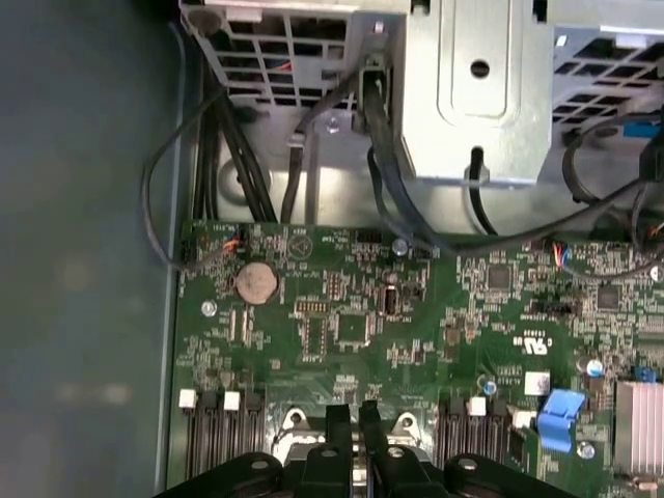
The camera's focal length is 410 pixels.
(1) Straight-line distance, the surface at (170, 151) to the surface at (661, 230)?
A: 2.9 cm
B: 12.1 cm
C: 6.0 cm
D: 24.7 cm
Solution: D: 24.7 cm
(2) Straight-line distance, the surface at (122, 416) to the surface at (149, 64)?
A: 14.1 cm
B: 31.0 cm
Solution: A: 14.1 cm
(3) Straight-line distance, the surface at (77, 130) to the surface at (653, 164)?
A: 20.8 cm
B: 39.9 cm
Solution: A: 20.8 cm
